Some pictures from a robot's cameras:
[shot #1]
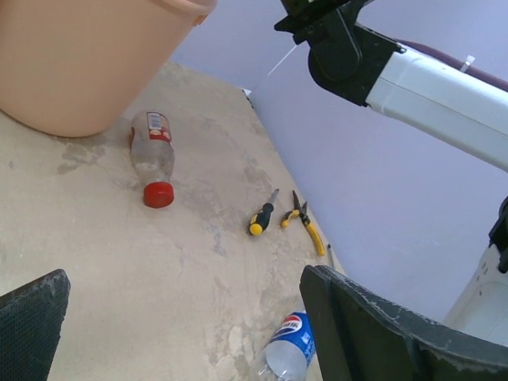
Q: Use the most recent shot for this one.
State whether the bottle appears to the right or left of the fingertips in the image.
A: left
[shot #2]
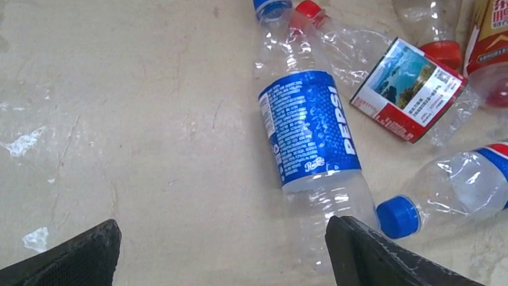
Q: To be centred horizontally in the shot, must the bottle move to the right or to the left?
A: left
